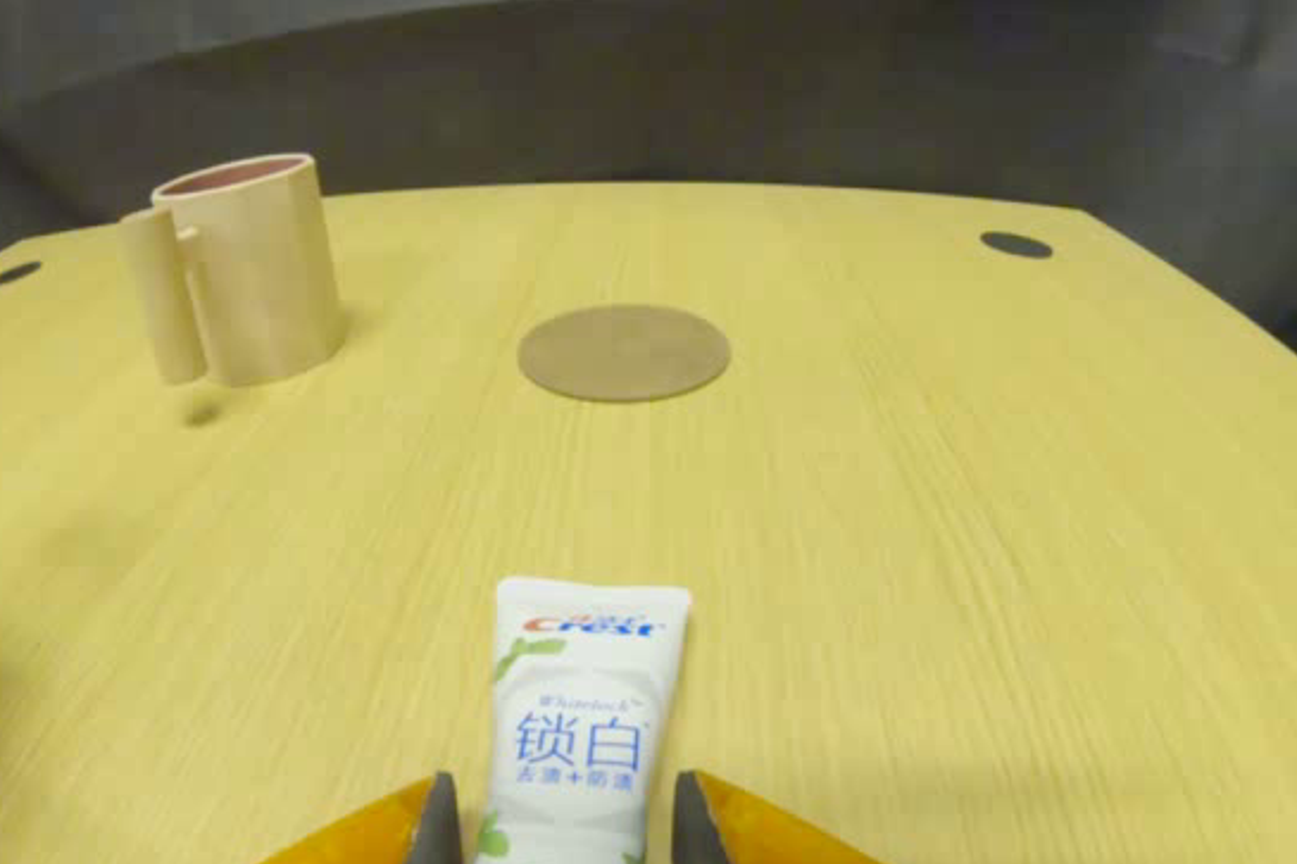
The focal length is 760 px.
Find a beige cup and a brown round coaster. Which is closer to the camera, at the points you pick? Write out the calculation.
Beige cup: pixel (229, 239), depth ≈ 28.8 cm
Brown round coaster: pixel (631, 353), depth ≈ 33.7 cm
Compare the depths: 28.8 < 33.7
Closer: beige cup
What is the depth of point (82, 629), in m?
0.203
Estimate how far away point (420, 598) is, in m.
0.216
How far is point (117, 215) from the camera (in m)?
0.671
